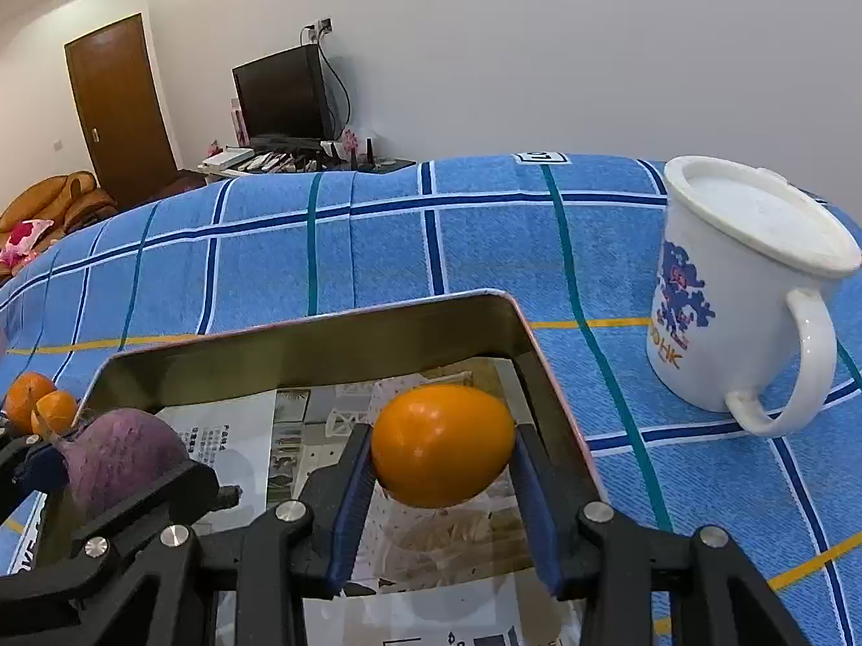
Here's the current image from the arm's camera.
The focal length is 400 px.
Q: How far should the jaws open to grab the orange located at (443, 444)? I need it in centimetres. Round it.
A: I'd say 4 cm.
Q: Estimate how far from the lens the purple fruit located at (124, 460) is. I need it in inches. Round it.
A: I'd estimate 4 in.
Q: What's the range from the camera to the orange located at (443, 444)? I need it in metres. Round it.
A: Roughly 0.10 m from the viewpoint.
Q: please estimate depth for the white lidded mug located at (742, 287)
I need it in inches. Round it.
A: Looks like 4 in.
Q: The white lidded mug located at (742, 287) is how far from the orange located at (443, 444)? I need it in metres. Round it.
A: Around 0.12 m, point to point.
